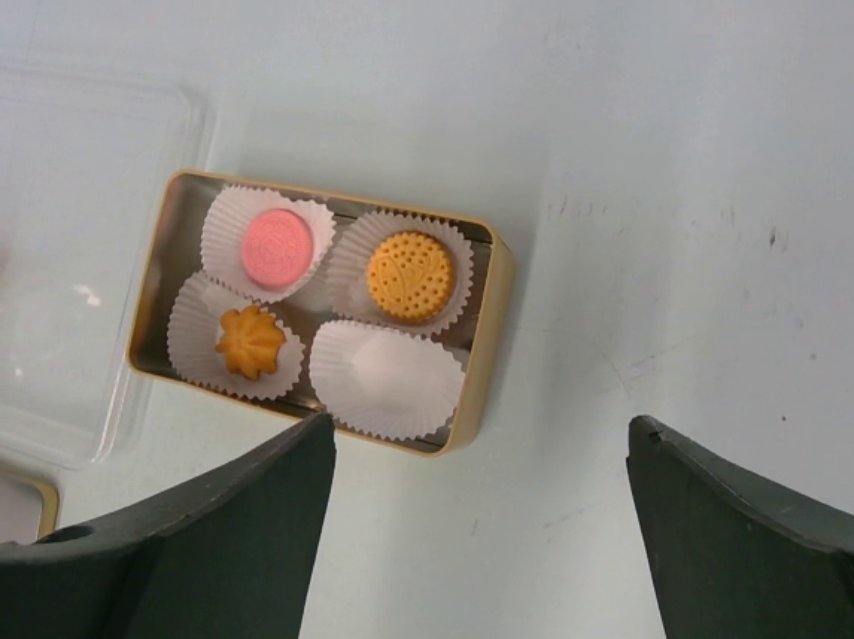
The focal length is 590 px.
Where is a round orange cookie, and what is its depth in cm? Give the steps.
Pixel: (412, 267)
Opposite edges: (410, 233), (410, 320)
Apparent size = 320 - 233 = 87 px
Actual size ≈ 4.7 cm
Distance from the camera = focal length · actual size / apparent size = 590 · 4.7 / 87 = 31.9 cm
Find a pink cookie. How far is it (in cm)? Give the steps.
Pixel: (276, 245)
Opposite edges: (277, 210), (277, 289)
Apparent size = 289 - 210 = 79 px
Actual size ≈ 4.6 cm
Distance from the camera = focal length · actual size / apparent size = 590 · 4.6 / 79 = 34.4 cm
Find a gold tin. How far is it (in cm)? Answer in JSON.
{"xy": [173, 261], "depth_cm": 32.4}
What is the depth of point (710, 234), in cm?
29.3
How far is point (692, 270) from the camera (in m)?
0.29
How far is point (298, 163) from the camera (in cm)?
35.1
